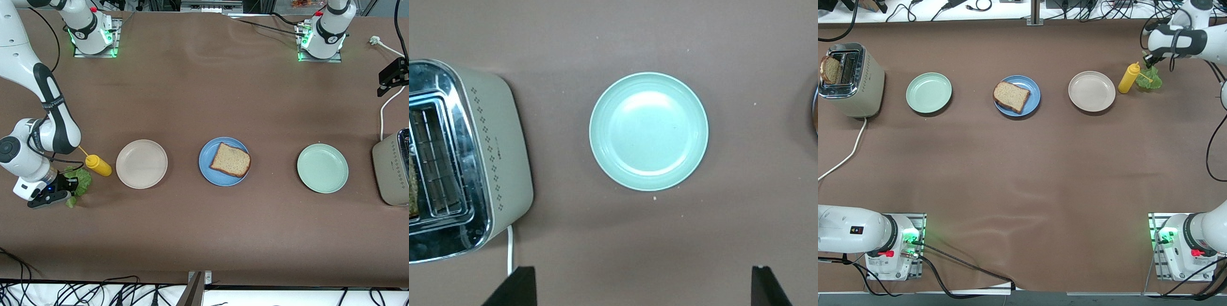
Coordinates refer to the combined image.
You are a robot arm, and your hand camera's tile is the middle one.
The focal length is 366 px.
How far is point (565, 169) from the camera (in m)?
0.63
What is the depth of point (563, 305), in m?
0.64
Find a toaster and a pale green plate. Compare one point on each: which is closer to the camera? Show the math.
Toaster: at (487, 151), depth ~ 47.2 cm
Pale green plate: at (648, 131), depth ~ 62.5 cm
Compare the depths: 47.2 < 62.5
Closer to the camera: toaster
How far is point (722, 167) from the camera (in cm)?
64.1
